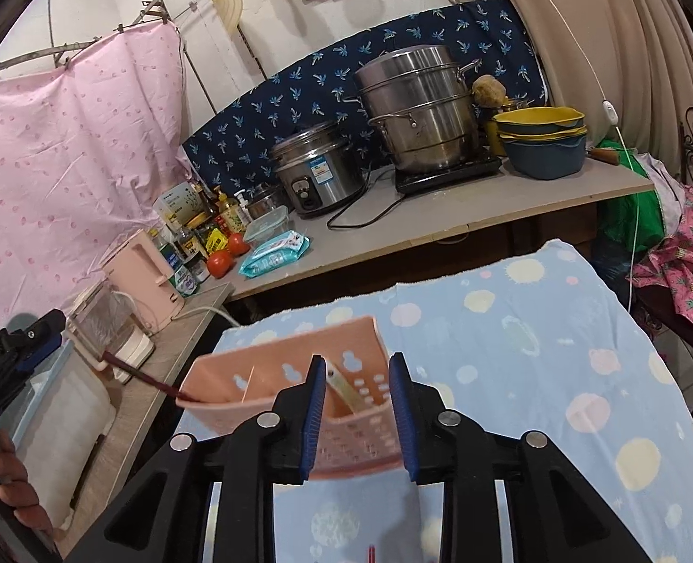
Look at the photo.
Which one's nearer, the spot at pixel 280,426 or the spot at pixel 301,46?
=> the spot at pixel 280,426
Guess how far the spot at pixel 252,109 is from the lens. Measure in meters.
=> 0.959 m
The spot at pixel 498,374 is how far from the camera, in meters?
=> 0.276 m
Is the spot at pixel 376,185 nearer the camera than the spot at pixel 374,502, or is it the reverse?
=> the spot at pixel 374,502
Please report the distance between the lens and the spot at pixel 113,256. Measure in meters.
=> 0.567 m
